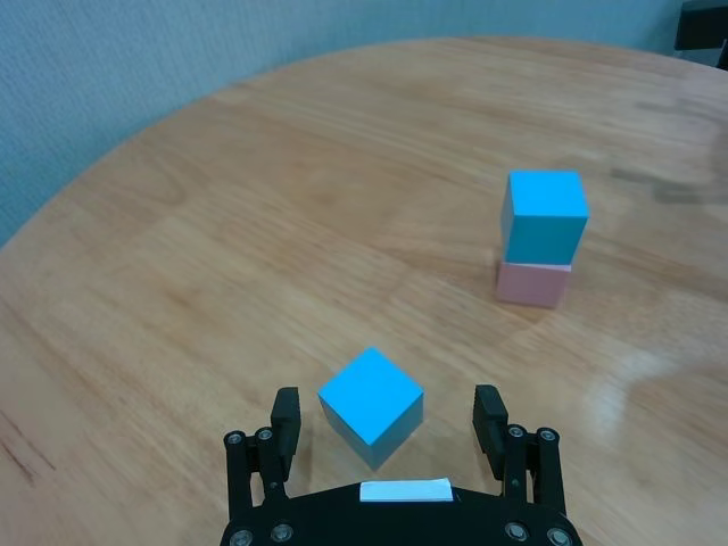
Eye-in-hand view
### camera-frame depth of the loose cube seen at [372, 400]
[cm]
Roughly 17.1 cm from the viewpoint.

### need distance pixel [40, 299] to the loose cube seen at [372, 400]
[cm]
Roughly 22.0 cm in a straight line.

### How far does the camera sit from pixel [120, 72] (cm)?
Maybe 35.5 cm.

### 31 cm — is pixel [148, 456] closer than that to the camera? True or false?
True.

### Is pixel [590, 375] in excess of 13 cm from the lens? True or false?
True.

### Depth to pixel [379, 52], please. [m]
0.427 m or so.

